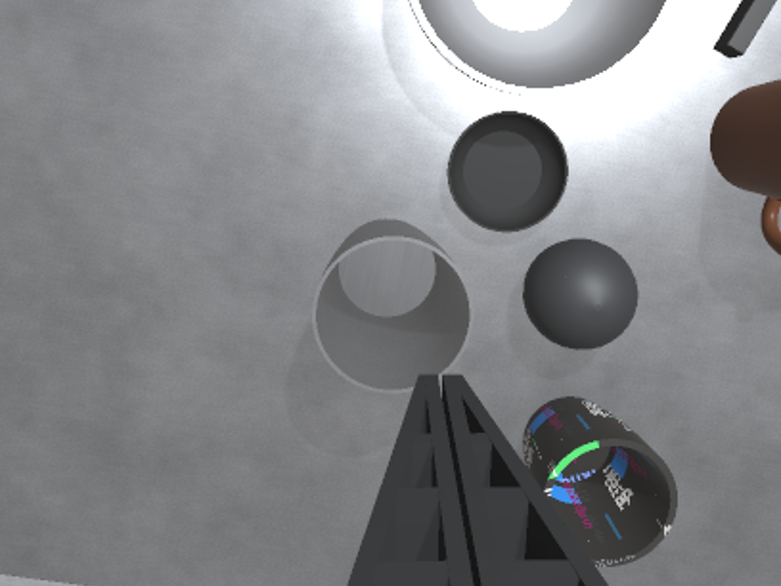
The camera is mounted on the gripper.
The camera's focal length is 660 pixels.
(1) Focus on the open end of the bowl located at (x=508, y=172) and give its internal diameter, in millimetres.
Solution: 77
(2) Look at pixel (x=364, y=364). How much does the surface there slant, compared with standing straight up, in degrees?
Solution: 2
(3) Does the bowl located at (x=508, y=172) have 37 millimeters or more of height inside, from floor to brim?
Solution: No.
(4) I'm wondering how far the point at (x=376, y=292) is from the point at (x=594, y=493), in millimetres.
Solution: 212
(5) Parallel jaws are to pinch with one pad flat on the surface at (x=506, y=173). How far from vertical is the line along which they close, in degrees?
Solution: 0
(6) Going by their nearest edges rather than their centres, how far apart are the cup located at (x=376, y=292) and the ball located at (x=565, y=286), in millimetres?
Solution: 51
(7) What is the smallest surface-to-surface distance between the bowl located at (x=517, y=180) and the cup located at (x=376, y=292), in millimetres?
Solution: 28
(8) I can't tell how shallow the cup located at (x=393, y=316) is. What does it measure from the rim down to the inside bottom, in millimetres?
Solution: 123
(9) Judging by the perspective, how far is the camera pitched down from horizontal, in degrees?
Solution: 77
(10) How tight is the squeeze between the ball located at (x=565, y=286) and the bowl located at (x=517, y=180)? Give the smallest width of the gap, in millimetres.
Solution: 17
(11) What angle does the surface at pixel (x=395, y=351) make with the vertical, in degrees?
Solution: 3
